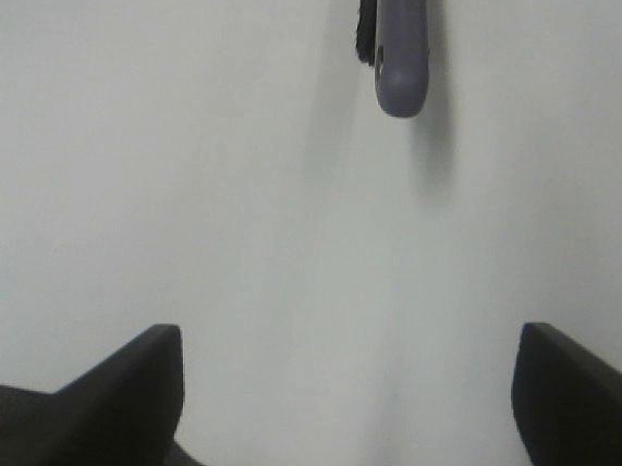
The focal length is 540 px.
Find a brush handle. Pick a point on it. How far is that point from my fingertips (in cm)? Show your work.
Where the fingertips would meet: pixel (349, 362), depth ~ 12.0 cm
Brush handle: pixel (403, 26), depth ~ 27.0 cm
Forward = object depth - fingertip depth = 27.0 - 12.0 = 15.0 cm
Right of the fingertips ~ 2.7 cm
Down from the fingertips ~ -12.7 cm
Total distance = sqrt(forward**2 + right**2 + down**2) = sqrt(15.0**2 + 2.7**2 + (-12.7)**2) = 19.8 cm
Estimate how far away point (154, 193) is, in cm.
37.7
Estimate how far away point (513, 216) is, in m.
0.384
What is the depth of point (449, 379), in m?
0.336
